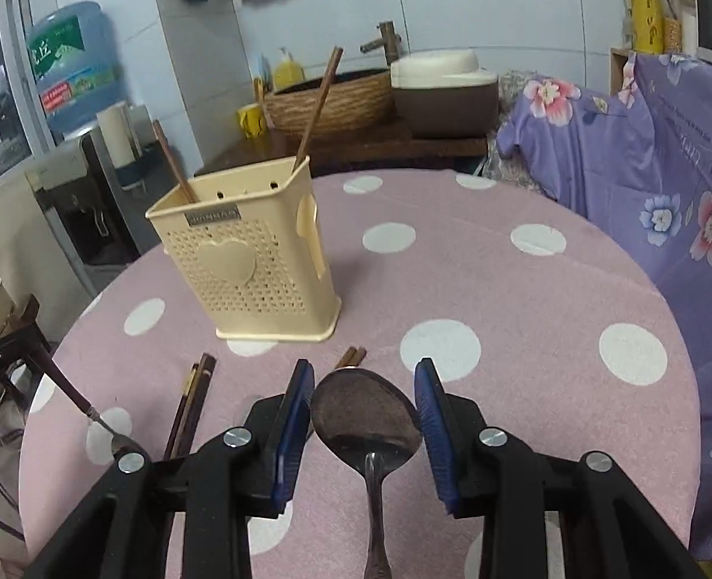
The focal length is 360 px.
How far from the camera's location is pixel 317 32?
100.3 centimetres

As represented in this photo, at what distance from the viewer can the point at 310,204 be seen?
296 mm

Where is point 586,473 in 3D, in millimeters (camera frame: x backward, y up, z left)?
(-61, -42, -51)

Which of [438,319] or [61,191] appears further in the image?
[61,191]

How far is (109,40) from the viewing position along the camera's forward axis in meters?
0.74

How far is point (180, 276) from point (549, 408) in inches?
19.43

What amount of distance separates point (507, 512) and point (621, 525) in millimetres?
27

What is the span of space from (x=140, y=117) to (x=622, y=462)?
1.28 metres

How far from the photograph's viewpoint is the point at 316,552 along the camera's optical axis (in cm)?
18.8

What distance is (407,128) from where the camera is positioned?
32.69 inches

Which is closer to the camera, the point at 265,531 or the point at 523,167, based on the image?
the point at 265,531

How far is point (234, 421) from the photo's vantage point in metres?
0.28

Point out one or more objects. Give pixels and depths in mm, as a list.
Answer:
- cream perforated utensil holder (247, 262): 289 mm
- metal spoon (365, 418): 117 mm
- rice cooker (445, 91): 631 mm

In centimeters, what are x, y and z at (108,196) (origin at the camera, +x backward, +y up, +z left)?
(-81.5, 25.3, 69.4)

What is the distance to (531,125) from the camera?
2.088ft

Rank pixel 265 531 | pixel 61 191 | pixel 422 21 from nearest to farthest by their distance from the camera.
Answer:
pixel 265 531 → pixel 61 191 → pixel 422 21

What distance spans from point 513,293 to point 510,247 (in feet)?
0.27

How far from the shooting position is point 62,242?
36.55 inches
